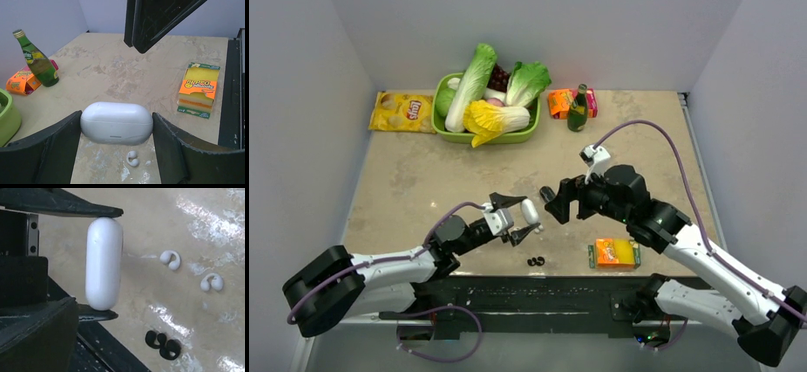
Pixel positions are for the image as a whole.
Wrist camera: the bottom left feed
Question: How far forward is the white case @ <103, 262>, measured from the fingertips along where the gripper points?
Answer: 4.7 centimeters.

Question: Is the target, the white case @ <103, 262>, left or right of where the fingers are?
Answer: That's left.

